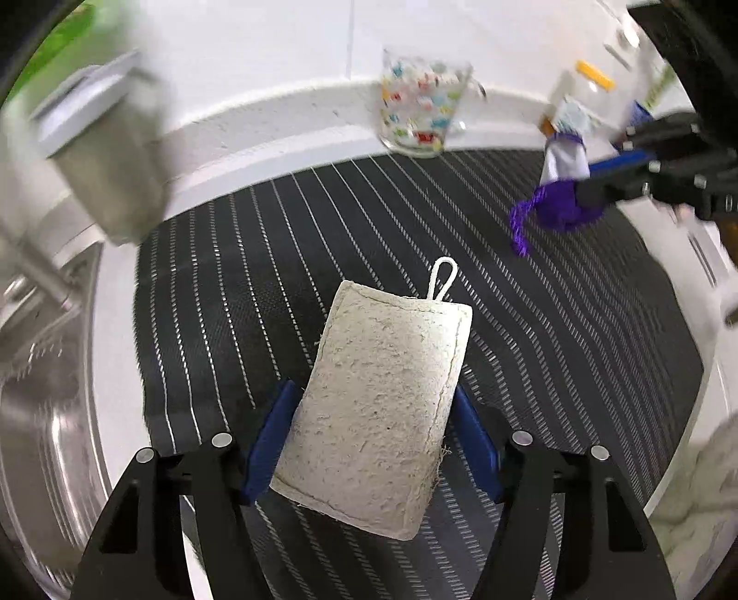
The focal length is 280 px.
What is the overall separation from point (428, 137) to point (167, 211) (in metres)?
0.270

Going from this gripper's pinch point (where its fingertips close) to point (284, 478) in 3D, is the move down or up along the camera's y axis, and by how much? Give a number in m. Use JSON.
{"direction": "down", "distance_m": 0.028}

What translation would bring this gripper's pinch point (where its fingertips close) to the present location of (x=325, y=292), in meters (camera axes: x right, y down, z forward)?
(-0.031, -0.048, 0.056)

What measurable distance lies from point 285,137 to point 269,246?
6.33 inches

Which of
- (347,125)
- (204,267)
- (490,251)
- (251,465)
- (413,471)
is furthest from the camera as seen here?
(347,125)

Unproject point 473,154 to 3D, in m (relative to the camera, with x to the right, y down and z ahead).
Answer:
(0.123, -0.190, 0.290)

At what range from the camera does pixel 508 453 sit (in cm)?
6.8

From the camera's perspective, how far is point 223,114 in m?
0.205

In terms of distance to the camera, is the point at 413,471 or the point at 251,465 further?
the point at 413,471

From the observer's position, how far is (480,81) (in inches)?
10.97

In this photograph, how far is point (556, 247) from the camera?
23.2cm

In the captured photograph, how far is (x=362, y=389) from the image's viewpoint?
0.345 ft

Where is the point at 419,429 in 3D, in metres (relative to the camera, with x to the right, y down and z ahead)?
(0.017, 0.042, 0.095)

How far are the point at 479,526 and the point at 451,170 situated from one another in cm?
31.4

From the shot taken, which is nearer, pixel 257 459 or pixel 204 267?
pixel 257 459

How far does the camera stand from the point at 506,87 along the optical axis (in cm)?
29.4

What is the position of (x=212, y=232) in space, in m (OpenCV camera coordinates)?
(-0.133, -0.066, 0.204)

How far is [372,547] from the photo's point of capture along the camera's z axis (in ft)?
0.389

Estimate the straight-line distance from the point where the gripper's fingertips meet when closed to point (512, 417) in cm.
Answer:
10.1

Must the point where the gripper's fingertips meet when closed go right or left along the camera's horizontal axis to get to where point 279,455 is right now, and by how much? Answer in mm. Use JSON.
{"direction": "left", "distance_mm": 32}

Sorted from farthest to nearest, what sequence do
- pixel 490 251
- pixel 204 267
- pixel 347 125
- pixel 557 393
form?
pixel 347 125 > pixel 490 251 > pixel 204 267 > pixel 557 393

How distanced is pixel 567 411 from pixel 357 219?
221 millimetres

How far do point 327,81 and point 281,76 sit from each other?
52 millimetres

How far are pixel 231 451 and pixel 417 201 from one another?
23.3 centimetres

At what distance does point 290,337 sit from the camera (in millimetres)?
170

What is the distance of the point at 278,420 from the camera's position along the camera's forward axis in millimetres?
89

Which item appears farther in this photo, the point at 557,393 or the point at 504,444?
the point at 557,393
